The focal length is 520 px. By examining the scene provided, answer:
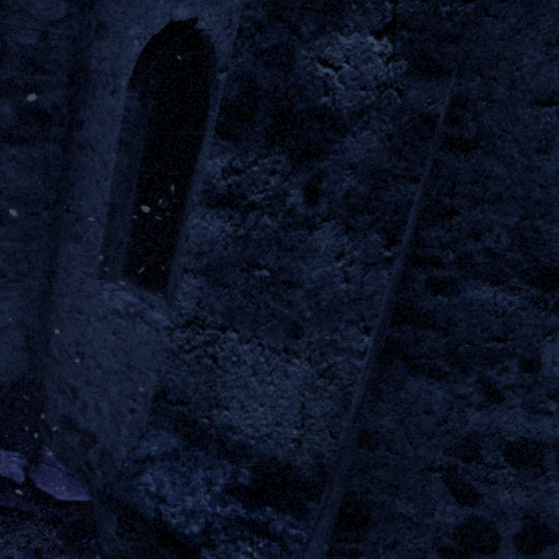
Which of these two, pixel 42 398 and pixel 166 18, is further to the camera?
pixel 42 398

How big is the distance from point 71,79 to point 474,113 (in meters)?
3.36

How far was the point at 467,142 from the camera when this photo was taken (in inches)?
94.3

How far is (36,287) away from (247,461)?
343 centimetres

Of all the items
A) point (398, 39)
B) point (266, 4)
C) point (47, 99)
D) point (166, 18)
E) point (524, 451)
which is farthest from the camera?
point (47, 99)

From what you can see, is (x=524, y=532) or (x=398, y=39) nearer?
(x=398, y=39)

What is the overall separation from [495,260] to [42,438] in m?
4.04

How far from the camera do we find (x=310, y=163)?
1495 mm

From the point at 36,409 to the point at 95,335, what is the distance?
1.37 meters

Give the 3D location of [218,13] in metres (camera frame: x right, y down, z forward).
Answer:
(-0.37, -1.58, 2.94)

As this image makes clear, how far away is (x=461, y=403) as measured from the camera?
2.70m

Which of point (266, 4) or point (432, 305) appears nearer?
point (266, 4)

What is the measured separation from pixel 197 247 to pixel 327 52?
691 millimetres

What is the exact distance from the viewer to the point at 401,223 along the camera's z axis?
144cm

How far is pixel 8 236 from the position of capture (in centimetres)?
410

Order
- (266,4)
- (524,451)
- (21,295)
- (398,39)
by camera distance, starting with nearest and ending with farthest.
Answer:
1. (398,39)
2. (266,4)
3. (524,451)
4. (21,295)

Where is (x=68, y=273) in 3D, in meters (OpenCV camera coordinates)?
(-1.82, -0.06, 4.21)

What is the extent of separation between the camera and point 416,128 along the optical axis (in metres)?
1.40

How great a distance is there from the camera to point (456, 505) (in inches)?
112

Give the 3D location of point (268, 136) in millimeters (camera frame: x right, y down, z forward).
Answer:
(-41, -431, 1525)

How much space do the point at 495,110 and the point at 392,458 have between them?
5.59 feet

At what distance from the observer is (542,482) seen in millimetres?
2871

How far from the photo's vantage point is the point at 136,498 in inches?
61.5
